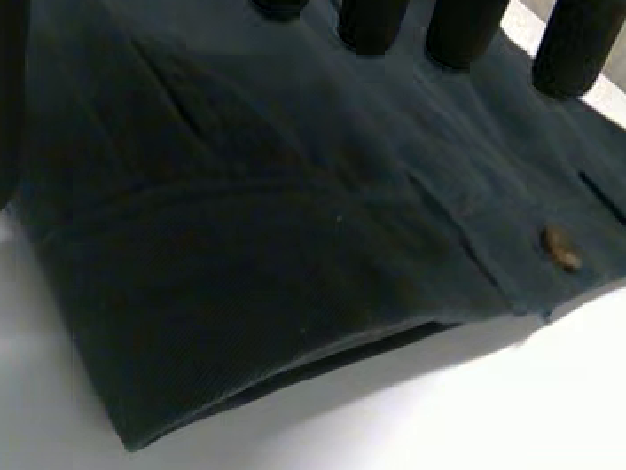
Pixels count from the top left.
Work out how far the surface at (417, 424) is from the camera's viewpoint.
Roughly 0.178 metres.
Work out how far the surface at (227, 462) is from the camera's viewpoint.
Roughly 0.147 metres.
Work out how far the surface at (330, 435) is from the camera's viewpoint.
Roughly 0.163 metres.
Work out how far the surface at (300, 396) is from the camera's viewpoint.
Roughly 0.167 metres.
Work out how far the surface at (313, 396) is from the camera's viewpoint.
Roughly 0.168 metres.
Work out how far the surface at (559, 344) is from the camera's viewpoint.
Roughly 0.240 metres.
